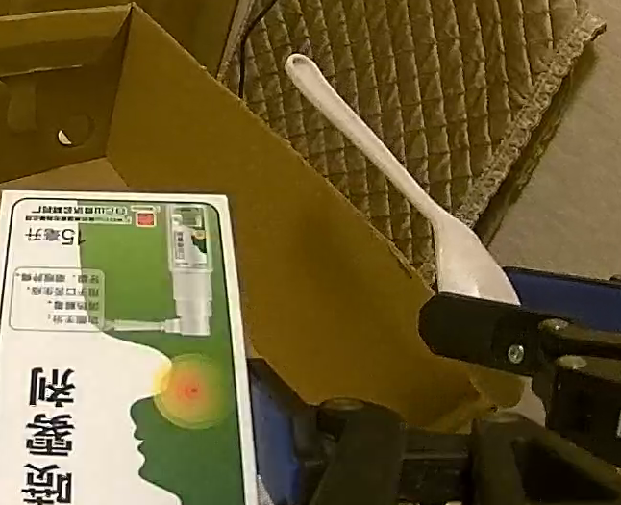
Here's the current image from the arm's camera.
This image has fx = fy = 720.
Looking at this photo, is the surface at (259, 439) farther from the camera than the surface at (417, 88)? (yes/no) no
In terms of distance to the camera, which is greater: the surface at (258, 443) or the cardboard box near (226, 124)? the cardboard box near (226, 124)
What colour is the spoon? White.
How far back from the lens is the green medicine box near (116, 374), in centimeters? 13.5 centimetres
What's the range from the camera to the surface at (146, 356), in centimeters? 13.9 centimetres
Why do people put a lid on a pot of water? It traps heat, so the water boils faster.
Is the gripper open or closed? It's open.
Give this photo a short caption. Gripper near a spoon and spray box
